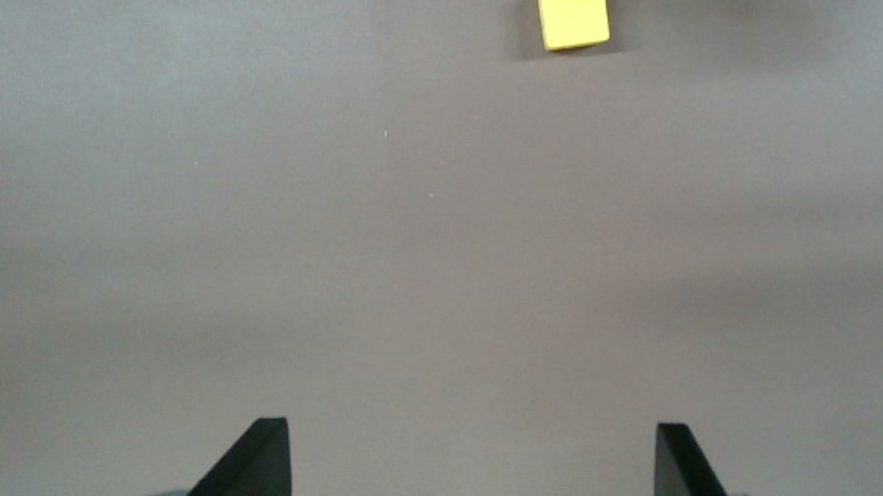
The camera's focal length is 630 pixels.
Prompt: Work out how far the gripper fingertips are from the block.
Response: 387mm

